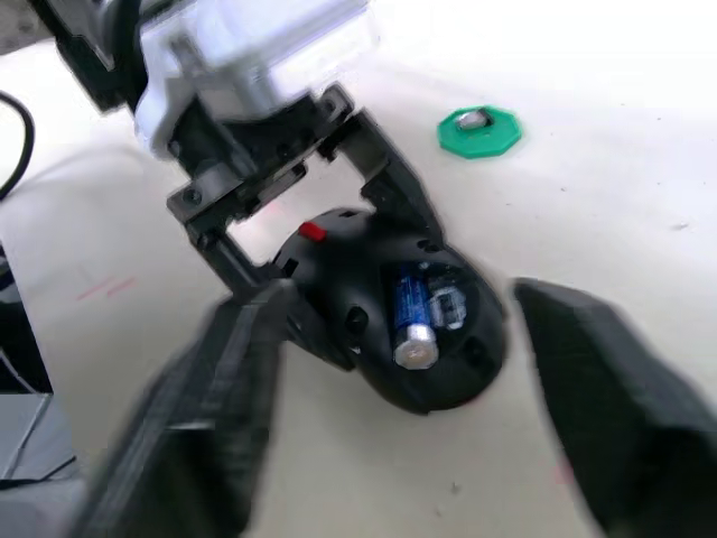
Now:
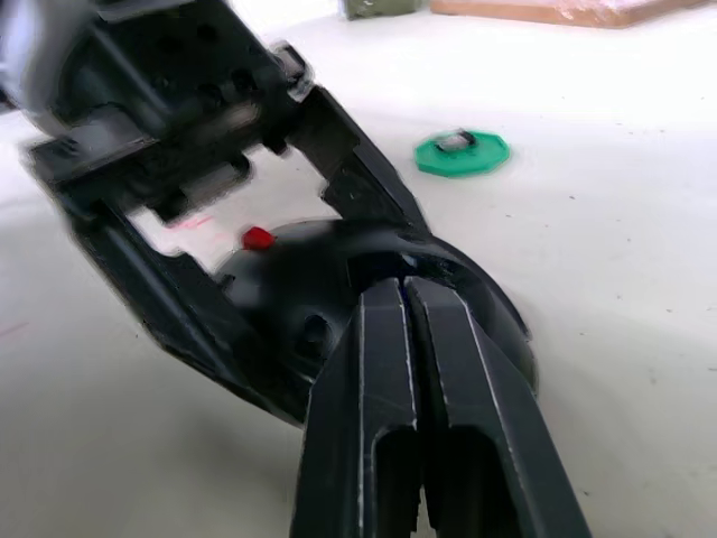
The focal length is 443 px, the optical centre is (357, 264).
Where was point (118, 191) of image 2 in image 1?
[223, 218]
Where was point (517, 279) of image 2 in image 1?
[507, 264]
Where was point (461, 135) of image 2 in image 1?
[480, 113]
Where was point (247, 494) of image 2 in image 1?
[313, 410]
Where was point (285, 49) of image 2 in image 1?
[335, 90]
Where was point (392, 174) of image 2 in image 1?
[415, 185]
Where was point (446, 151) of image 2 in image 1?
[465, 132]
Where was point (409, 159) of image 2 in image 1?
[432, 135]
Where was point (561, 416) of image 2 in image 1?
[519, 371]
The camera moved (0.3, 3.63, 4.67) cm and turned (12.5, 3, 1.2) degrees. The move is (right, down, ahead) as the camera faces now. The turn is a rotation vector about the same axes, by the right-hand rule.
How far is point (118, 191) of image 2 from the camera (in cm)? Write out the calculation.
Same point in image 1: (223, 218)
Lens distortion: small
Without the rotation = (223, 218) rotated by (-12.5, -3, -1.2) degrees = (197, 318)
Shift in y = 318 - 191 = 127 px
Pixels from centre = 318 - 264 = 54 px
Depth = (focal length * move down - pixels from centre * move ahead) / shift = (443 * 3.63 - 54 * 4.67) / 127 = (1608.09 - 252.18) / 127 = 1355.91 / 127 = 10.7 cm
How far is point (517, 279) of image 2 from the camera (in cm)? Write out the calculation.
Same point in image 1: (507, 264)
Lens distortion: small
Without the rotation = (507, 264) rotated by (-12.5, -3, -1.2) degrees = (486, 358)
Shift in y = 358 - 279 = 79 px
Pixels from centre = 358 - 264 = 94 px
Depth = (focal length * move down - pixels from centre * move ahead) / shift = (443 * 3.63 - 94 * 4.67) / 79 = (1608.09 - 438.98) / 79 = 1169.11 / 79 = 14.8 cm
